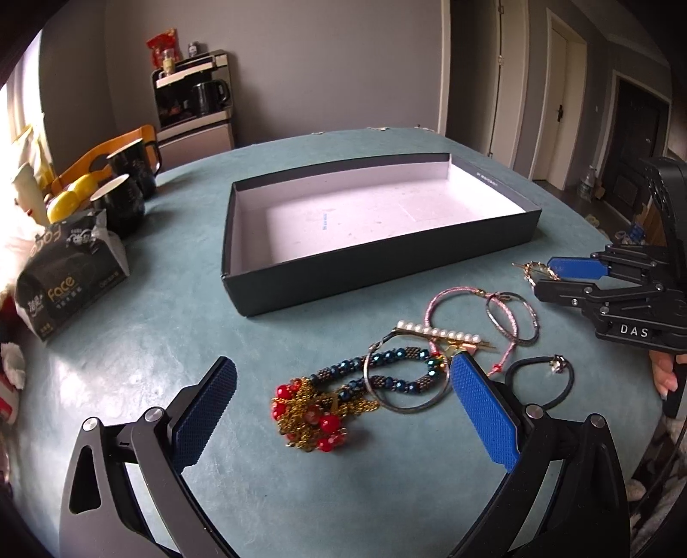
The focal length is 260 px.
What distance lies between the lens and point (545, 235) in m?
0.25

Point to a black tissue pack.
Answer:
[69, 279]

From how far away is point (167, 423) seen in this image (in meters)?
0.06

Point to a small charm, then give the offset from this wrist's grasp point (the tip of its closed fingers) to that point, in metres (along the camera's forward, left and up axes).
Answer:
(538, 380), offset (0.001, -0.128, -0.029)

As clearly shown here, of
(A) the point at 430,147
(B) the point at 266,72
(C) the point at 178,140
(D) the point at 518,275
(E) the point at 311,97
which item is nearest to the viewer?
(D) the point at 518,275

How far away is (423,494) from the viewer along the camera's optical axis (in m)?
0.10

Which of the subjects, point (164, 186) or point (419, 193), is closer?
point (419, 193)

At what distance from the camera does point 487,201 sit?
285 millimetres

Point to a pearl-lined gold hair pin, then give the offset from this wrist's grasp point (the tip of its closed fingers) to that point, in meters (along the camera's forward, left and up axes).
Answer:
[439, 332], offset (0.028, -0.061, 0.004)

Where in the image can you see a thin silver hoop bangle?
[406, 378]

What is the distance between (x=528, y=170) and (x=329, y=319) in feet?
9.28

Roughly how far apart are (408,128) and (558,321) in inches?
25.82

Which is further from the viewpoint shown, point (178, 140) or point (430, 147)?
point (178, 140)

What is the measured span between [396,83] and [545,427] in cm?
173.5

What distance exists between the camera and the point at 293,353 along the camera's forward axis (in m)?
0.16

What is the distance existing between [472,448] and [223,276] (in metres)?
0.18

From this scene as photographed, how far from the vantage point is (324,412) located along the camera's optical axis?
0.12m

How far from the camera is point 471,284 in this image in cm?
19.6

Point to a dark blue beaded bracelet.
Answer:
[378,370]

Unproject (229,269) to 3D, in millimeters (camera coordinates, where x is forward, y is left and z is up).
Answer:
(168, 78, 10)

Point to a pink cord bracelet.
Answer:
[460, 313]

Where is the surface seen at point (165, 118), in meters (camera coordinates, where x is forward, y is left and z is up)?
(0.932, 0.922, 0.855)

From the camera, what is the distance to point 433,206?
28.2cm
